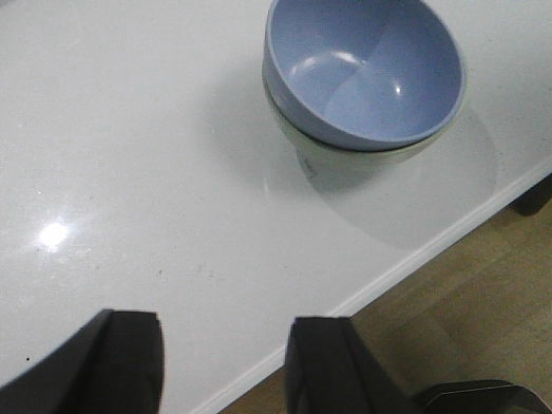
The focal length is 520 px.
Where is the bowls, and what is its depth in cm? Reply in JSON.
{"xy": [364, 77], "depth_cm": 38.4}
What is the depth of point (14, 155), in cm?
39.9
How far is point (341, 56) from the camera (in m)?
0.384
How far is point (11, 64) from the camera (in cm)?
43.8
